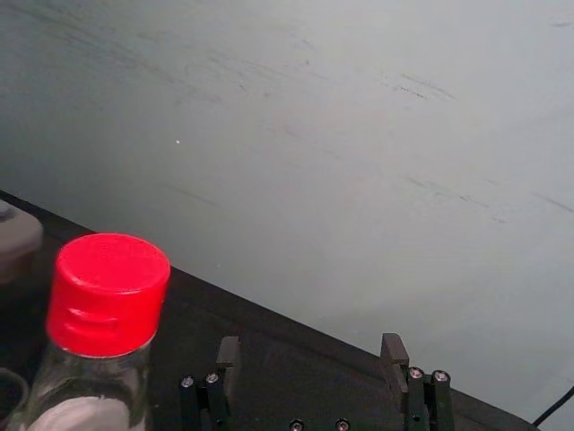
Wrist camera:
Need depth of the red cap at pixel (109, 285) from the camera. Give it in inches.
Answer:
3.5 inches
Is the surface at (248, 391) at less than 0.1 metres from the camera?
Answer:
No
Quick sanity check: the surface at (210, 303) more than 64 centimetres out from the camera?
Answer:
No
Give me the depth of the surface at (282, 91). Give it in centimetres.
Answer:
58.5 centimetres
